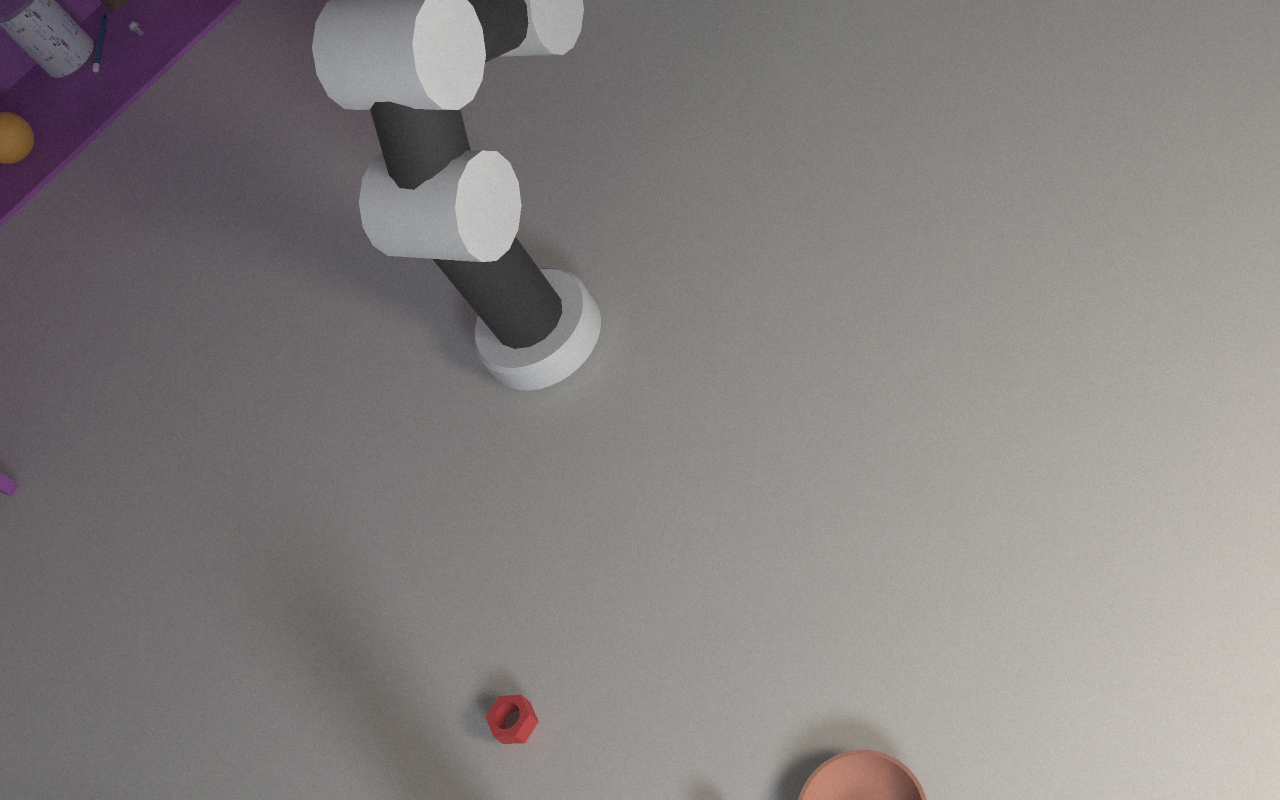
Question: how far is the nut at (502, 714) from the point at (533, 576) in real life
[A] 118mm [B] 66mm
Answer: A

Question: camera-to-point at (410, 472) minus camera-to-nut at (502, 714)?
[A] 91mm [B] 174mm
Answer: B

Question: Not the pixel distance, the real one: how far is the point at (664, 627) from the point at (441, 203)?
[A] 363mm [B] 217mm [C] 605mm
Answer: A

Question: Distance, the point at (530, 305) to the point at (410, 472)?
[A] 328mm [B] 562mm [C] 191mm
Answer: C

